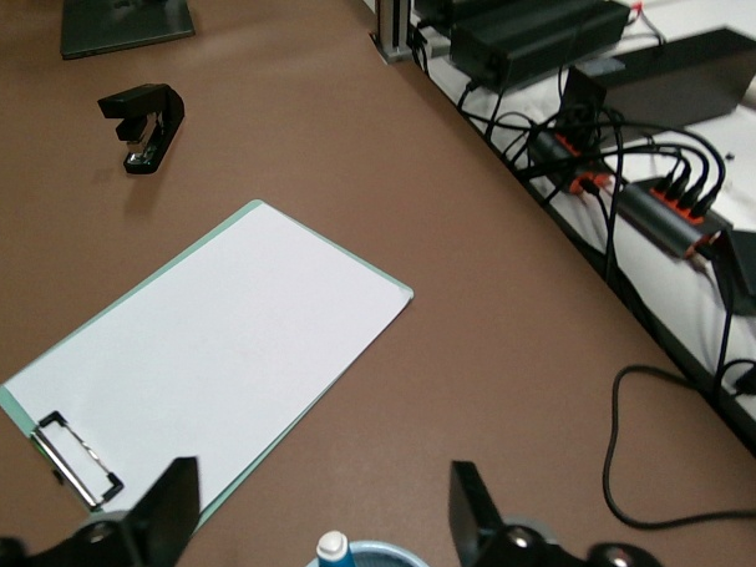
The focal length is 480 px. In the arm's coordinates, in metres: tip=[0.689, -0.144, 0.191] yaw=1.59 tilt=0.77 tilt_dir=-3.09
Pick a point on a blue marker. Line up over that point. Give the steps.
Blue marker: pixel (336, 562)
Spot straight below the gripper: (343, 529)
Gap right in the picture ≈ -0.003 m
Gap up in the picture ≈ -0.014 m
Picture right, in the arm's axes = (cos(yaw), sin(yaw)) = (cos(1.59), sin(1.59)) = (-0.019, 1.000)
Picture up, in the arm's axes = (-sin(yaw), cos(yaw)) = (-1.000, -0.019)
Move = gap right × picture right + gap up × picture up = -0.003 × (-0.019, 1.000) + (-0.014) × (-1.000, -0.019) = (0.014, -0.003) m
Goal = tip + move = (0.689, -0.144) + (0.014, -0.003) = (0.703, -0.147) m
Length of the move = √(0.014² + (-0.003)²) = 0.014 m
Lined up before the move (within 0.02 m)? 0.014 < 0.02, so yes
